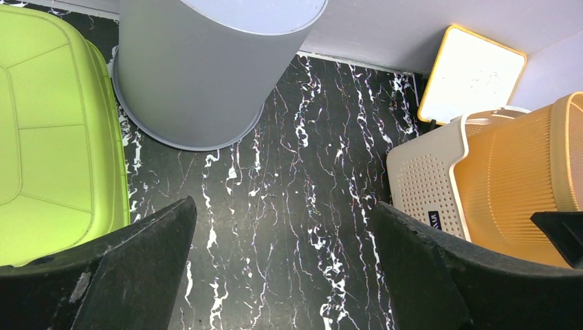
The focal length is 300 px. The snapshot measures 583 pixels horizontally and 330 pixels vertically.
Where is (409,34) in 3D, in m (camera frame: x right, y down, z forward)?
(0.265, -0.288, 0.634)

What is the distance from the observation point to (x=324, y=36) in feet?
1.984

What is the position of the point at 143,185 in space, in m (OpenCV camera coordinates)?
(-0.210, 0.026, 0.436)

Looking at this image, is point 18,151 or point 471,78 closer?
point 18,151

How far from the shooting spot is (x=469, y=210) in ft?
1.561

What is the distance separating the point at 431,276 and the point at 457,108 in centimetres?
75.8

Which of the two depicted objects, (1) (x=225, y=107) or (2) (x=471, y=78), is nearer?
(1) (x=225, y=107)

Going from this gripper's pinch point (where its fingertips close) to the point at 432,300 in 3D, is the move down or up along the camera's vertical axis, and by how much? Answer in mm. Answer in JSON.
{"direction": "down", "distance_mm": 20}

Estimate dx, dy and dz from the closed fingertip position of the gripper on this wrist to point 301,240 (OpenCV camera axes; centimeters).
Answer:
(2.9, 11.0, 37.4)

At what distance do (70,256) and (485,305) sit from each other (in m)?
0.099

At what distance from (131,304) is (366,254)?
21.30 inches

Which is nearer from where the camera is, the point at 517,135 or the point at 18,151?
the point at 18,151

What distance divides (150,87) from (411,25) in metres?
0.528

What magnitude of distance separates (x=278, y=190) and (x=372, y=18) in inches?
14.95

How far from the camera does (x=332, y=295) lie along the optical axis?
52.5 cm

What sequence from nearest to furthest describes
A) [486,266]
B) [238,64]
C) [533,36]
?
[486,266], [238,64], [533,36]

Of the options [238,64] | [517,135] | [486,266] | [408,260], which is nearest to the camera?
[486,266]

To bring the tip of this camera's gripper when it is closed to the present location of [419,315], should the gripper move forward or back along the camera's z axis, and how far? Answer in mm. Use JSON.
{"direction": "back", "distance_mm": 55}

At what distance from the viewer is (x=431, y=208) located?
1.757 ft

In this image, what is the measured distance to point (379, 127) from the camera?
2.193ft

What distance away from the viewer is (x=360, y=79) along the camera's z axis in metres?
0.678

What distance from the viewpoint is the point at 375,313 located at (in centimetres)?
55.2

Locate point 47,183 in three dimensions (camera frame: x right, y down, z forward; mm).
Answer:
(-262, 18, 321)

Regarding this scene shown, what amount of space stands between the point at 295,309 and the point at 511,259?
0.466 meters

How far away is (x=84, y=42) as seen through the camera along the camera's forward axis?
382 mm

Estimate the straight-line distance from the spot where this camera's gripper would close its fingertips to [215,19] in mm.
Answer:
173

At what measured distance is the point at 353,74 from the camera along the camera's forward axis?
672mm
